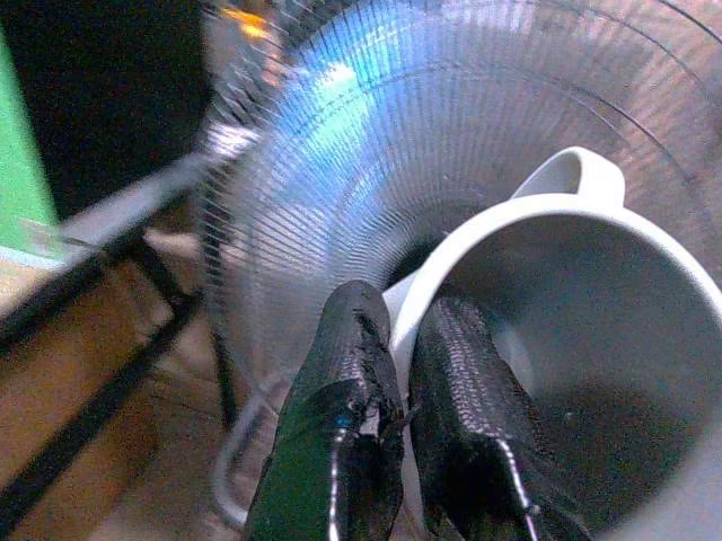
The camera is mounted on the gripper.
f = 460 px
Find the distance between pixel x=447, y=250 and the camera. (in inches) 3.3 in
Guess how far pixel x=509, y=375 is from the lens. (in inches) 2.7 in
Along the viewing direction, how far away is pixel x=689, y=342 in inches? 3.6 in
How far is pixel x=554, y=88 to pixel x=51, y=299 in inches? 14.5 in
